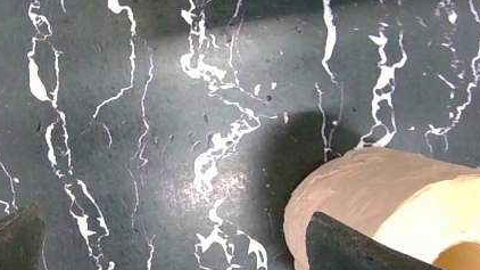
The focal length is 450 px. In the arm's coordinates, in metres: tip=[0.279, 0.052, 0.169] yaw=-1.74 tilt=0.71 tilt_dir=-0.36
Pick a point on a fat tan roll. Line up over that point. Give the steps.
Fat tan roll: pixel (474, 223)
Spot straight below the gripper: (139, 152)
Offset right in the picture ~ 0.161 m
Offset up in the picture ~ -0.024 m
Picture right, in the arm's axes = (cos(yaw), sin(yaw)) = (cos(-1.74), sin(-1.74)) = (-0.168, -0.986)
Picture up, in the arm's axes = (-sin(yaw), cos(yaw)) = (0.986, -0.168)
Move = offset right * picture right + offset up * picture up = 0.161 * (-0.168, -0.986) + (-0.024) * (0.986, -0.168) = (-0.051, -0.155) m
New position = tip + move = (0.279, 0.052) + (-0.051, -0.155) = (0.228, -0.103) m
Distance to move = sqrt((-0.051)**2 + (-0.155)**2) = 0.163 m
Already lined up (within 0.02 m)? 0.163 >= 0.02, so no
